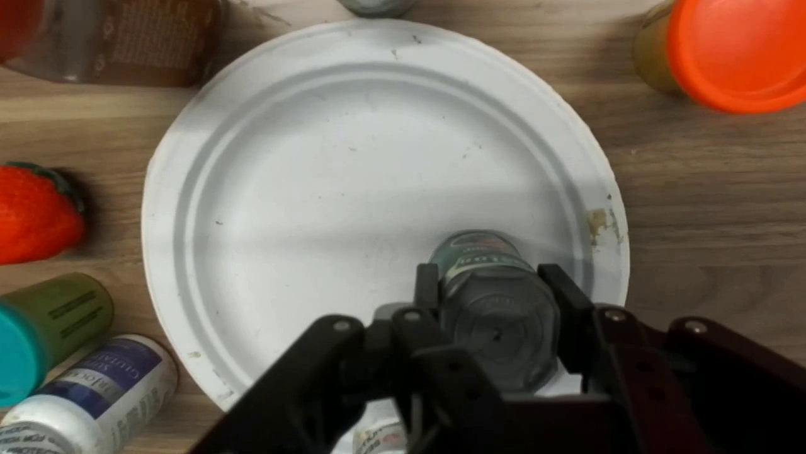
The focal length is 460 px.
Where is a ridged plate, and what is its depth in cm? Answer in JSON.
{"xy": [340, 177], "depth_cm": 21.4}
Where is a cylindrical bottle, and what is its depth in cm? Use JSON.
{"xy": [497, 337], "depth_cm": 14.8}
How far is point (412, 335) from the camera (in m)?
0.12
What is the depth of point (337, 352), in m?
0.11
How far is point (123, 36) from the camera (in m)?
0.15
